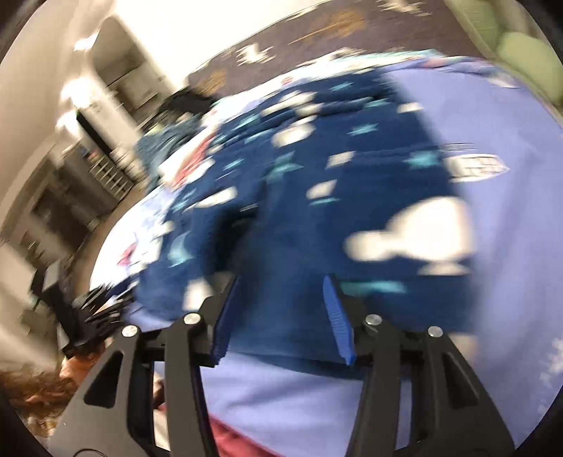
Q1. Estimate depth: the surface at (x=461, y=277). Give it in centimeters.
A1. Depth: 9 cm.

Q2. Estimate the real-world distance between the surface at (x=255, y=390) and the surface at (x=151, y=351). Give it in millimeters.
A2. ~105 mm

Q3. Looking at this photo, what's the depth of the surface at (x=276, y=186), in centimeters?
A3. It's 24 cm away.

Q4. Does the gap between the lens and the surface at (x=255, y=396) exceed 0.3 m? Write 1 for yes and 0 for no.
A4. 0

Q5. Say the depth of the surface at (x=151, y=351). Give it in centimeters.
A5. Approximately 6 cm.

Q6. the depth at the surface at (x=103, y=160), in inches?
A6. 116 in, roughly.

